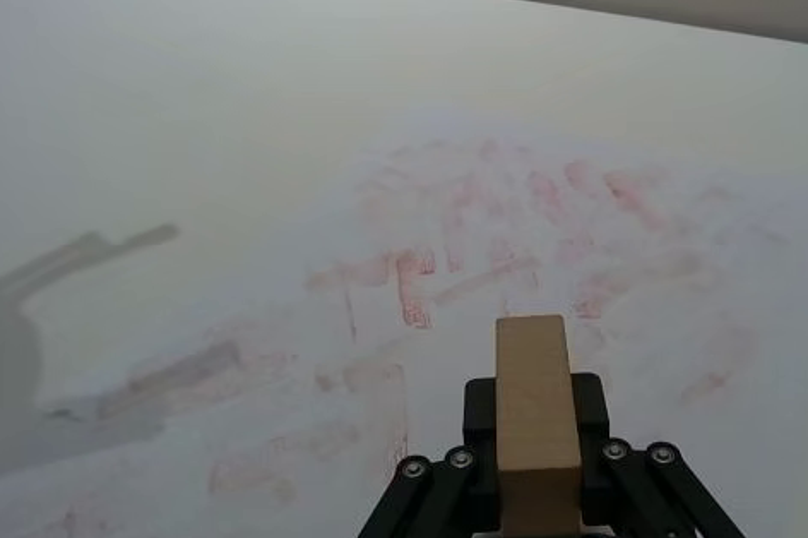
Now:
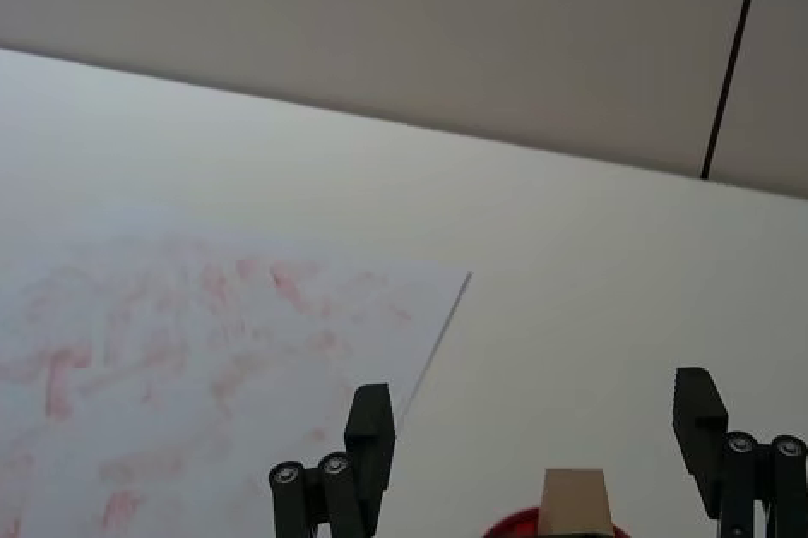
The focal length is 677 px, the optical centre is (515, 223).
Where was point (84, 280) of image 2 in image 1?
[408, 180]
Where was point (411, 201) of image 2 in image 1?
[744, 108]
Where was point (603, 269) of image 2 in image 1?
out of view
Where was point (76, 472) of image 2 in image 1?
[451, 389]
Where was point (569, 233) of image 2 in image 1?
out of view
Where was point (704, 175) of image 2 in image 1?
out of view
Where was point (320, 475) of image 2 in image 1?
on the gripper
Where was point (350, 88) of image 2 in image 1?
out of view
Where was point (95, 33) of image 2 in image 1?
out of view
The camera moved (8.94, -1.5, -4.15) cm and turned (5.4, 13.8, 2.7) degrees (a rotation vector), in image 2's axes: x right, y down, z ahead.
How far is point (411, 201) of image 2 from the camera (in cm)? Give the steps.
Match in image 1: (744, 108)
Lens distortion: small
With the camera's turn undone = (744, 108) rotated by (-5.4, -13.8, -2.7) degrees = (567, 171)
Disparity in x = 567 - 411 = 156 px
Pixels from centre = 567 - 515 = 52 px
Depth = (focal length * move right - pixels from centre * move ahead) / disparity = (677 * 8.94 - 52 * (-4.15)) / 156 = (6052.38 - (-215.8)) / 156 = 6268.18 / 156 = 40.2 cm
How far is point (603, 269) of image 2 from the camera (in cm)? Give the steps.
Match in image 1: out of view, so can't triangulate
Estimated depth ~ 35.5 cm
